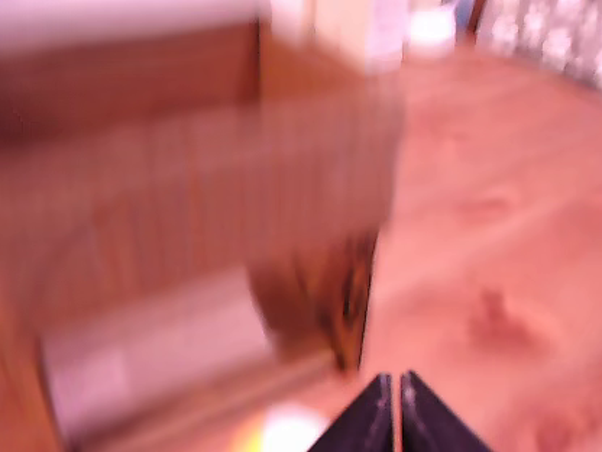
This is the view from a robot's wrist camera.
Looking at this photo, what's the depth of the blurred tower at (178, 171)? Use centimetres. 21.6 centimetres
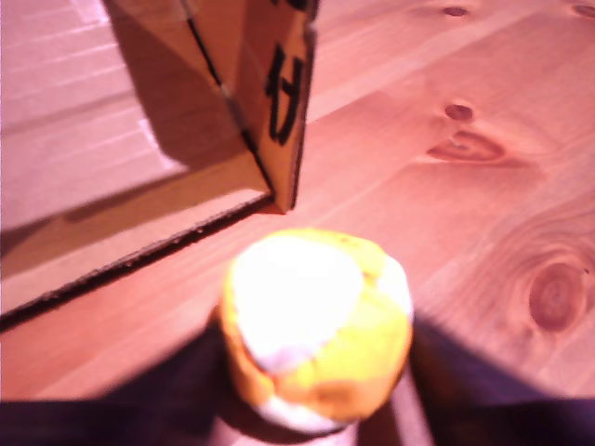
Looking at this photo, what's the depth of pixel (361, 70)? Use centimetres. 23.4 centimetres
